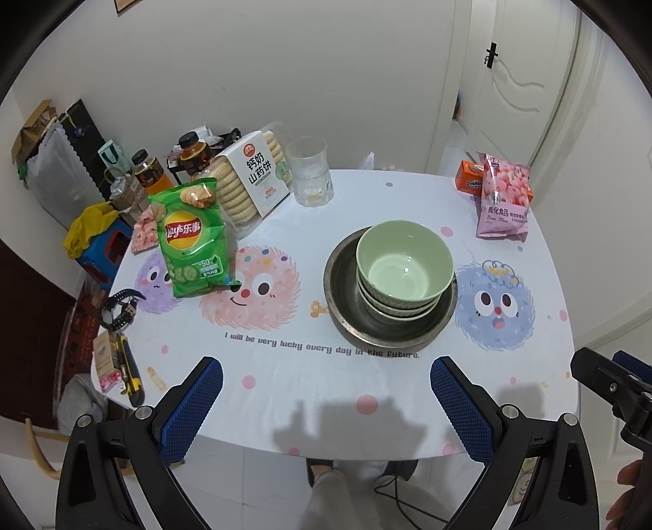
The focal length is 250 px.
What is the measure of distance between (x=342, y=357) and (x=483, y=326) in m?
0.236

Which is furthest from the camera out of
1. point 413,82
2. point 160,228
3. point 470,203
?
point 413,82

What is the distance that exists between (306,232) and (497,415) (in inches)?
16.54

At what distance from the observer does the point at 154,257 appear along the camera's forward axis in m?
0.452

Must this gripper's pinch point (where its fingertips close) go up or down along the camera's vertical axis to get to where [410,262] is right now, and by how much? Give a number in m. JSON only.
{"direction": "up", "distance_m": 0.064}

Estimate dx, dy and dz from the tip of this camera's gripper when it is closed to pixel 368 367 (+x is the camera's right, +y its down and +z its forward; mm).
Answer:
(59, 84, 212)

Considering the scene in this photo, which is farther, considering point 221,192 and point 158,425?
point 221,192

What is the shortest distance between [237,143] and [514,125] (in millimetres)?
1657

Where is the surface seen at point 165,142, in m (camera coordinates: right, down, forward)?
(-0.802, -0.703, 0.913)

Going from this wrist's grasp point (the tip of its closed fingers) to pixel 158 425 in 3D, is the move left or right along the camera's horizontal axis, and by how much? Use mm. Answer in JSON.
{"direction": "left", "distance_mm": 55}

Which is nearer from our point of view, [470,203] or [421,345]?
[421,345]

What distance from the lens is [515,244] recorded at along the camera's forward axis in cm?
41.8

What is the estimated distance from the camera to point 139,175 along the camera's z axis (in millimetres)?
406

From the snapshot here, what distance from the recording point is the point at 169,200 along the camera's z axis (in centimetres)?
31.7

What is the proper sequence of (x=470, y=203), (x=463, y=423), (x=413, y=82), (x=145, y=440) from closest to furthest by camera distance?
(x=145, y=440)
(x=463, y=423)
(x=470, y=203)
(x=413, y=82)

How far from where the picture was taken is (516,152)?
3.562ft

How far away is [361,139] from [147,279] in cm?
96.9

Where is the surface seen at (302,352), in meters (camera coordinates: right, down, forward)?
(-0.036, 0.099, 0.358)

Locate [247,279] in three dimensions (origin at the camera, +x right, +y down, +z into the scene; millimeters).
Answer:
(-136, -7, 414)

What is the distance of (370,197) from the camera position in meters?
0.481

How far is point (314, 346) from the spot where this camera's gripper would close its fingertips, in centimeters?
23.7

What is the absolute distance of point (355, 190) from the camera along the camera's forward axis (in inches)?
19.35

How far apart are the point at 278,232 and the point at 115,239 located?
3.668 feet

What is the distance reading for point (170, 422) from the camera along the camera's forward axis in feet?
0.205

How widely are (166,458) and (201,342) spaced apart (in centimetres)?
35.5

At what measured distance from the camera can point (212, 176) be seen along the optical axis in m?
0.345

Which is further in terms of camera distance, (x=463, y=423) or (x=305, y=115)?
(x=305, y=115)
